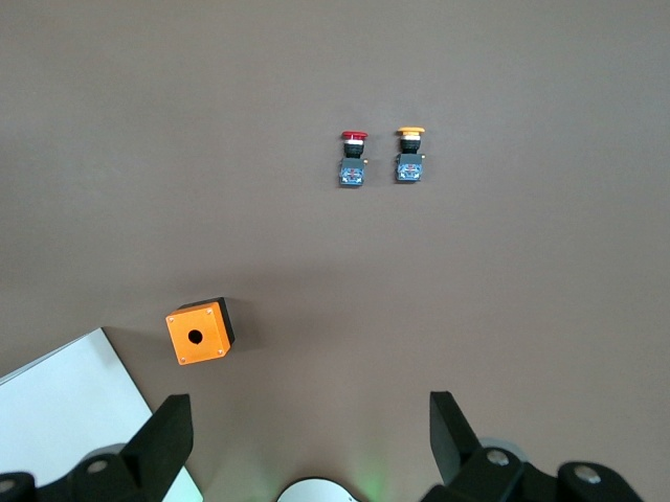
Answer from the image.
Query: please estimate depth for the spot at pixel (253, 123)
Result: 0.609 meters
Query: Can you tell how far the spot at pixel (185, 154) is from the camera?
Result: 0.617 meters
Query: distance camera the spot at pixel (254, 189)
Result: 0.625 meters
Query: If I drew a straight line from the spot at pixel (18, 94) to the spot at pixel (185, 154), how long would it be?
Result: 0.264 meters
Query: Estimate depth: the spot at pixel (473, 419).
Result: 0.682 meters
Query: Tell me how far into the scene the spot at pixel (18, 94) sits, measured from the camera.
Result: 0.605 meters
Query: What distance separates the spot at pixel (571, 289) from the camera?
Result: 0.645 meters
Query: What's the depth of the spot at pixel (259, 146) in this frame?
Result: 0.614 meters
